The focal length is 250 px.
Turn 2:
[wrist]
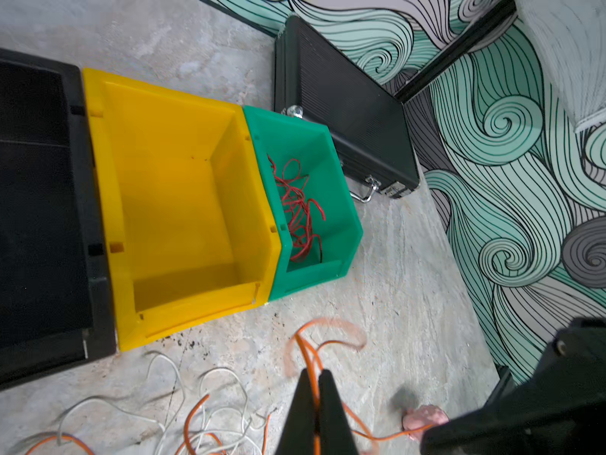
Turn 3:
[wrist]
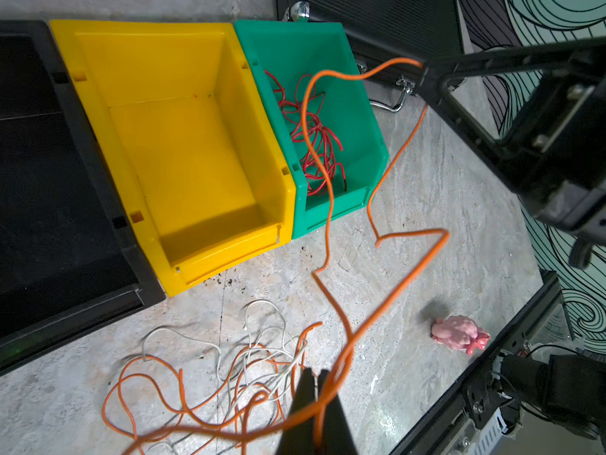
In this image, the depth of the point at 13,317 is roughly one hundred ninety-three millimetres.
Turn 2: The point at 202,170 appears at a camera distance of two hundred ninety-four millimetres.
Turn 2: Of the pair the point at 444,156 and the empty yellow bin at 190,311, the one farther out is the point at 444,156.
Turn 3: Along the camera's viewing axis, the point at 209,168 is two hundred sixty-seven millimetres out.
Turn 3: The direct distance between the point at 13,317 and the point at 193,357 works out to one hundred thirty-one millimetres.
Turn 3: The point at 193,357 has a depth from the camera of two hundred forty millimetres.
